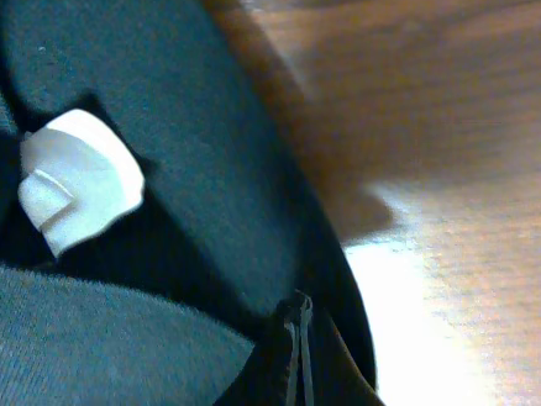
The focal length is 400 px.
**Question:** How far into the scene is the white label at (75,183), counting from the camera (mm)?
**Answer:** It's roughly 97mm from the lens.

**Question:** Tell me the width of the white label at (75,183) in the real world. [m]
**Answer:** About 0.028m.

